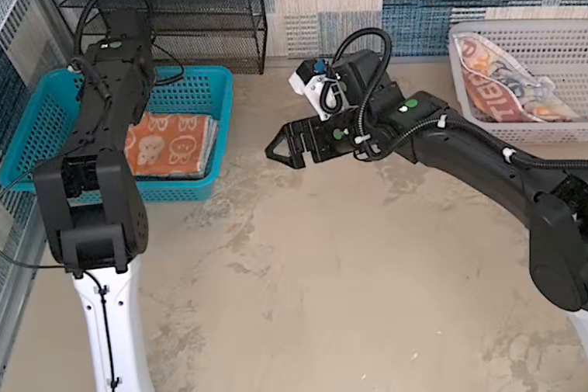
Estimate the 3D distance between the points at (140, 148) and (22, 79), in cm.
24.3
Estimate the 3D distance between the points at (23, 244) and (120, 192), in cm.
53.8
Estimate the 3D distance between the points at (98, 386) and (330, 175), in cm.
51.1
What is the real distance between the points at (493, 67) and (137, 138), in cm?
69.2
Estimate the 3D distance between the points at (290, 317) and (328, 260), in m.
0.109
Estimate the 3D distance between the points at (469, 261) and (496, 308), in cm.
8.2
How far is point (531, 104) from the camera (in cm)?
111.2
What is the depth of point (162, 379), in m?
0.839
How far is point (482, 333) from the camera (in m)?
0.872
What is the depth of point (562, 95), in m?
1.155
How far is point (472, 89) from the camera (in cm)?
112.2
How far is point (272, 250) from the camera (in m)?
0.971
